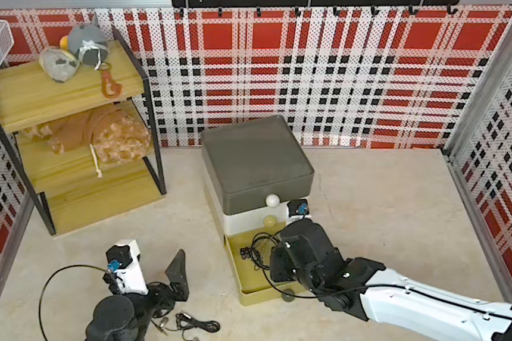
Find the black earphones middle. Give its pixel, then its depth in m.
(184, 321), 0.910 m
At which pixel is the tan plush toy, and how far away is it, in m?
(117, 133), 0.900 m
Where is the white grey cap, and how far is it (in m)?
(60, 63), 0.849 m
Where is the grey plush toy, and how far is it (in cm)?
(89, 41), 87.3 cm
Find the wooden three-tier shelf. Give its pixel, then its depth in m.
(83, 146), 0.960 m
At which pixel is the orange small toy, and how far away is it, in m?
(111, 88), 0.872 m
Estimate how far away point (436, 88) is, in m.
1.127
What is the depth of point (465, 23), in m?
0.987
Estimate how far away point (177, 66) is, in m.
1.080
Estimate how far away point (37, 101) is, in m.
0.853
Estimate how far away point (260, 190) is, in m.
0.897
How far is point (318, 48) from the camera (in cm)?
104.2
